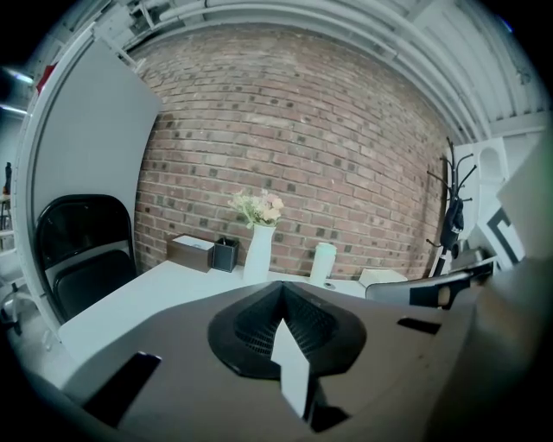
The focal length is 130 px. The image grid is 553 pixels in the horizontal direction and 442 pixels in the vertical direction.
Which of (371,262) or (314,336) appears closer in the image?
(314,336)

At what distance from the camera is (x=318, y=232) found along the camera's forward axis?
0.601 m

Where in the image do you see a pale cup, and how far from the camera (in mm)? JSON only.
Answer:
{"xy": [322, 263], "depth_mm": 509}

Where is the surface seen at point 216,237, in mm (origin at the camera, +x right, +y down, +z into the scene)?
(-285, 82, 571)

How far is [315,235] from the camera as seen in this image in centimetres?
60.1

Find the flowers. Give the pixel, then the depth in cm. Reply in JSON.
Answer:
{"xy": [257, 207], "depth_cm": 39.4}

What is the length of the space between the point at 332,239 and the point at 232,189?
52.7 cm

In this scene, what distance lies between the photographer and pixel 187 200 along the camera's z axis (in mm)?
540

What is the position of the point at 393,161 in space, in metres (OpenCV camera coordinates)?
(0.684, -0.351, 0.580)

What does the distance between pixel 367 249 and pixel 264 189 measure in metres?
0.638

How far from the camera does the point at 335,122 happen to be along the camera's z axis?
1.758 ft

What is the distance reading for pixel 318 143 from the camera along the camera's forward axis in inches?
21.54

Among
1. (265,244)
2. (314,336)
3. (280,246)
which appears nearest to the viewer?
(314,336)

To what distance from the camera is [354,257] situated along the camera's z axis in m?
0.634

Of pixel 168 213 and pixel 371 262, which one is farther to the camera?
pixel 371 262

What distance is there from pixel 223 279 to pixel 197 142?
625 millimetres

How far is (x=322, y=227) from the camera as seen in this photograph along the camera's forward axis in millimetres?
599

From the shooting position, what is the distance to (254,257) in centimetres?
44.4

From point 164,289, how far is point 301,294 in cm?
45.7
